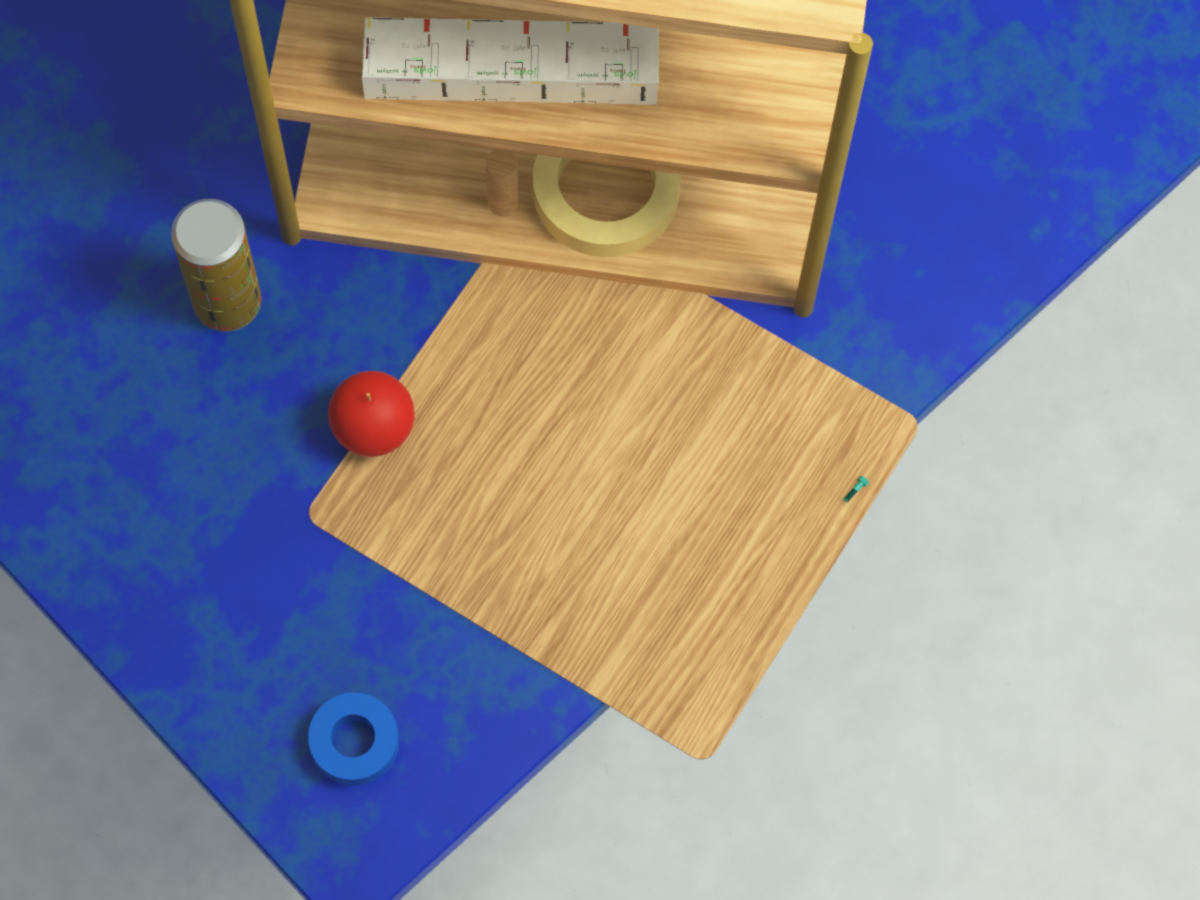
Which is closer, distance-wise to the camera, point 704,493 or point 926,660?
point 704,493

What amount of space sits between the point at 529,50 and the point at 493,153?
17.1 cm

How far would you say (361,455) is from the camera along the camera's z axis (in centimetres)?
207.4

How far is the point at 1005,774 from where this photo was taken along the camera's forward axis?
273.4 cm

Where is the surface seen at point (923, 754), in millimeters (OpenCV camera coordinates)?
(320, 301, 2740)

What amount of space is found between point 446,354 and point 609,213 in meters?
0.17

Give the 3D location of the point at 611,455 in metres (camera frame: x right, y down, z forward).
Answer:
(0.009, 0.004, 2.100)

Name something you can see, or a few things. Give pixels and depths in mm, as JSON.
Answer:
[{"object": "cylinder", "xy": [502, 182], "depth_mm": 2092}, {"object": "box", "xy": [510, 61], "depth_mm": 1927}]

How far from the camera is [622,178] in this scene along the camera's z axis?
7.095ft

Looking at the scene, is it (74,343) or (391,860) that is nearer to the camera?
(391,860)

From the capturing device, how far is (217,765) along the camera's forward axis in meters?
2.02

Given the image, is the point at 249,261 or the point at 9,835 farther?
the point at 9,835

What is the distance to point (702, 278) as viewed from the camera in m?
2.13

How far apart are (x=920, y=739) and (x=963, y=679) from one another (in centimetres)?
7.7

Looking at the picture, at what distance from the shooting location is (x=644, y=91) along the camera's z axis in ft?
6.35

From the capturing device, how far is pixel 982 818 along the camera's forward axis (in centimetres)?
271.9

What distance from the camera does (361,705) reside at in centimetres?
201.2
